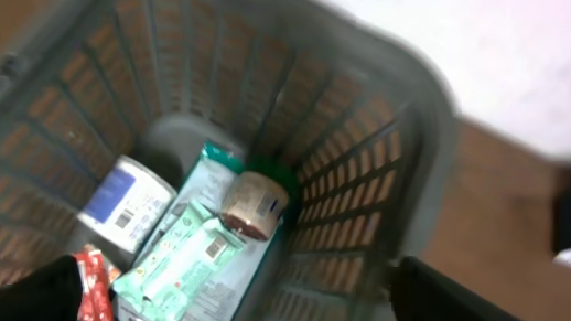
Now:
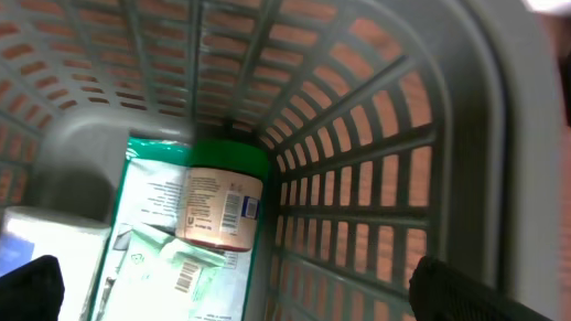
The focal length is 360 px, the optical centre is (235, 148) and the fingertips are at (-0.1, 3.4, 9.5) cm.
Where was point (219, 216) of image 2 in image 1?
[255, 205]
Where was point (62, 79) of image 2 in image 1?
[182, 90]
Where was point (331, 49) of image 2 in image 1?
[357, 111]
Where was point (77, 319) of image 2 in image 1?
[135, 243]
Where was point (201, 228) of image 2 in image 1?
[240, 209]
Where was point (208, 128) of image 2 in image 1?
[262, 154]
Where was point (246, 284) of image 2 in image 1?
[254, 271]
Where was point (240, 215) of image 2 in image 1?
[269, 209]
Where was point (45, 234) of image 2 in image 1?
[143, 176]
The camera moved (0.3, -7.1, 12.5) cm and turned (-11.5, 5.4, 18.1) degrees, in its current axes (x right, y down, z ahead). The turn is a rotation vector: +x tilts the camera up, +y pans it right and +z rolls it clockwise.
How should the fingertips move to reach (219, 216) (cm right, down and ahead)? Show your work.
In image 1: (255, 205)
Lens distortion: small
Without the rotation = (255, 205) rotated by (11.5, -5.4, -18.1) degrees = (227, 130)
Disparity in y = 130 - 216 = -86 px
Pixels from centre = 130 - 148 = -18 px
Depth = (focal length · move down - pixels from centre · move ahead) / disparity = (360 · (-7.1) - (-18) · 12.5) / (-86) = (-2556 - (-225)) / (-86) = -2331 / (-86) = 27.1 cm
Right of the camera = (x - centre x) · depth / focal length = (219 - 235) · 27.1 / 360 = -1.2 cm
Down from the camera = (y - centre y) · depth / focal length = (216 - 148) · 27.1 / 360 = 5.1 cm
Offset = (right, down, depth) - fingertips = (-1.2, 5.1, 27.1) - (-0.1, 3.4, 9.5) = (-1.1, 1.7, 17.6) cm
Would the fingertips close on that exact spot? no
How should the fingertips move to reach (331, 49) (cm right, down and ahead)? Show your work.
In image 1: (357, 111)
Lens distortion: small
Without the rotation = (357, 111) rotated by (11.5, -5.4, -18.1) degrees = (297, 6)
Disparity in y = 6 - 49 = -43 px
Pixels from centre = 6 - 148 = -142 px
Depth = (focal length · move down - pixels from centre · move ahead) / disparity = (360 · (-7.1) - (-142) · 12.5) / (-43) = (-2556 - (-1775)) / (-43) = -781 / (-43) = 18.2 cm
Right of the camera = (x - centre x) · depth / focal length = (331 - 235) · 18.2 / 360 = 4.9 cm
Down from the camera = (y - centre y) · depth / focal length = (49 - 148) · 18.2 / 360 = -5.0 cm
Offset = (right, down, depth) - fingertips = (4.9, -5.0, 18.2) - (-0.1, 3.4, 9.5) = (5.0, -8.4, 8.7) cm
Would the fingertips close on that exact spot? no
